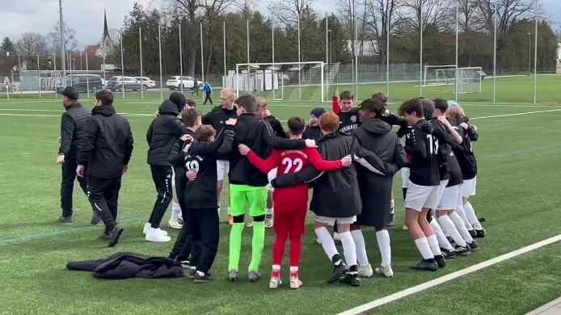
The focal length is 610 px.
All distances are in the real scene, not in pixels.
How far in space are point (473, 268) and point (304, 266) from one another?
1833 millimetres

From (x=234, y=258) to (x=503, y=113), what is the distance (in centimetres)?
2718

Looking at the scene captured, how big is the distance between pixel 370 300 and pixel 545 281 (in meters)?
1.91

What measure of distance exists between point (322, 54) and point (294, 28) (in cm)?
480

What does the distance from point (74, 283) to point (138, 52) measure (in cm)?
6706

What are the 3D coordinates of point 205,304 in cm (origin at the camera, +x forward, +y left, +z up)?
(562, 69, -135)

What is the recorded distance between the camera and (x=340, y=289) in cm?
605

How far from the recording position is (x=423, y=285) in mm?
6098

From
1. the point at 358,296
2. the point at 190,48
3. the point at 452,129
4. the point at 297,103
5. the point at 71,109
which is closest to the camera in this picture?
the point at 358,296

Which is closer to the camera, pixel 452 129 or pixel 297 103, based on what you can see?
pixel 452 129

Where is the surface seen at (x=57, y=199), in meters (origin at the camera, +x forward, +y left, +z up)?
(10.88, 3.95, -0.75)

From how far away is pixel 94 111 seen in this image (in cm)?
812

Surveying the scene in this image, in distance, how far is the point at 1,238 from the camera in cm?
821

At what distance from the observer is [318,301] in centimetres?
569

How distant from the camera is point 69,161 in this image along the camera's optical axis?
30.0 ft

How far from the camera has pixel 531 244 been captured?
7605mm

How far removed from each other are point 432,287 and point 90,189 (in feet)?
15.0

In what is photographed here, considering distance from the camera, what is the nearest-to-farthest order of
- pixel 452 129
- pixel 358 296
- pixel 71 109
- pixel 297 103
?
pixel 358 296, pixel 452 129, pixel 71 109, pixel 297 103

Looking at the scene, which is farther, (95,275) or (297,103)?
(297,103)

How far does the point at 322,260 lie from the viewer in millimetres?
7125

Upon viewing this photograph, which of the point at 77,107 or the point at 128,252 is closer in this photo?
the point at 128,252

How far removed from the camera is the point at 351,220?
6055mm

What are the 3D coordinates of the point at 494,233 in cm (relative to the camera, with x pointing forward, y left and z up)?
(826, -288, -102)
